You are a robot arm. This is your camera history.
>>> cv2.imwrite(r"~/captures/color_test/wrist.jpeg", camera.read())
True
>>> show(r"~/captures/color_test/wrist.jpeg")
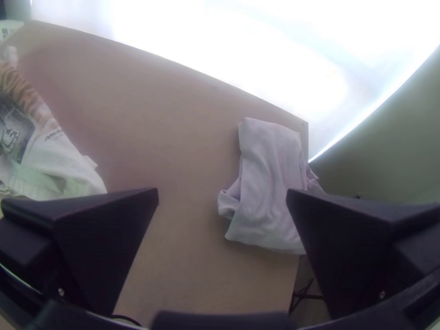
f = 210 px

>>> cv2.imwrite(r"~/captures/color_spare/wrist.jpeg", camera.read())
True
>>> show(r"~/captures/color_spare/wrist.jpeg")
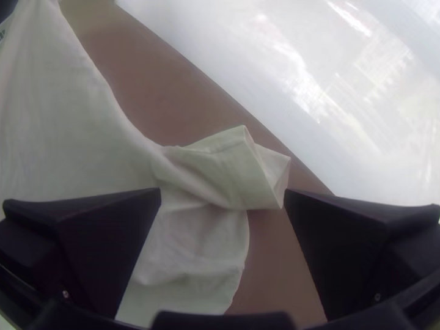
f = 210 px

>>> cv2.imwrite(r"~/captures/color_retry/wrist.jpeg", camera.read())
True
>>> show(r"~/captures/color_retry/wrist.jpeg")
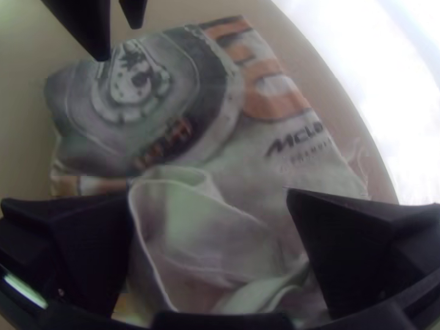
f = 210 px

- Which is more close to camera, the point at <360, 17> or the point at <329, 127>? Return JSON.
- {"answer": "point at <329, 127>"}
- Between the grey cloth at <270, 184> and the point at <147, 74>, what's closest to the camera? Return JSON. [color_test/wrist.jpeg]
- {"answer": "grey cloth at <270, 184>"}
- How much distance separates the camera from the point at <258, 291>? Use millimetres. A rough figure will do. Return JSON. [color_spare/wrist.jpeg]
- {"answer_mm": 193}
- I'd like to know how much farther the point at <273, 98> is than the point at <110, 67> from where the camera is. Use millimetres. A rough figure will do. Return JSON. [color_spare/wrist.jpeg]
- {"answer_mm": 89}
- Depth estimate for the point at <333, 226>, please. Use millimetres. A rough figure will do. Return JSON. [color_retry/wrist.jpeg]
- {"answer_mm": 67}
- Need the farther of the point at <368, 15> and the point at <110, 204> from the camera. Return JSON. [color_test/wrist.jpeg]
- {"answer": "point at <368, 15>"}
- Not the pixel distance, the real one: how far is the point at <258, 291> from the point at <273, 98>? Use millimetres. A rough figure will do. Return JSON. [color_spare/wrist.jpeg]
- {"answer_mm": 311}
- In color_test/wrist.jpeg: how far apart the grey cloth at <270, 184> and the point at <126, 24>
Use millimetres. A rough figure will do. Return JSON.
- {"answer_mm": 817}
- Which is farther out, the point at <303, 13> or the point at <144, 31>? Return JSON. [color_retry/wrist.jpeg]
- {"answer": "point at <303, 13>"}
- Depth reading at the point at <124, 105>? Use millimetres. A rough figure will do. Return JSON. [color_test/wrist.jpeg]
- {"answer_mm": 443}
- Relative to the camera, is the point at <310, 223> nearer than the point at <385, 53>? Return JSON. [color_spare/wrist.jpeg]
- {"answer": true}
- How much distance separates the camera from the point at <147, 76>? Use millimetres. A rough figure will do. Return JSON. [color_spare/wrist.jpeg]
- {"answer_mm": 270}
